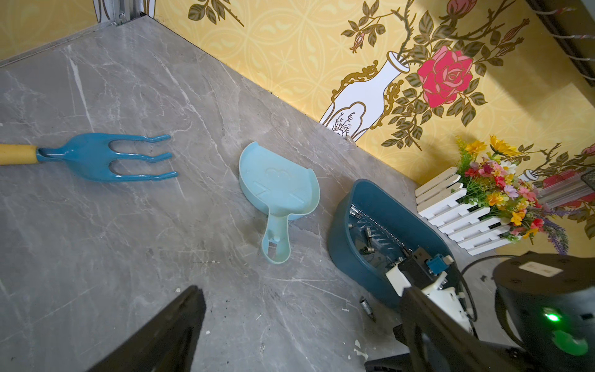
From the tips of the fingers, how far forward along the approach axis is the blue garden fork, in m? Roughly 0.154 m ahead of the tips.
The light blue dustpan, the dark teal storage box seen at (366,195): which is nearer to the fingertips? It's the light blue dustpan that's closer.
Would lining up on the blue garden fork mean heading right? True or false? false
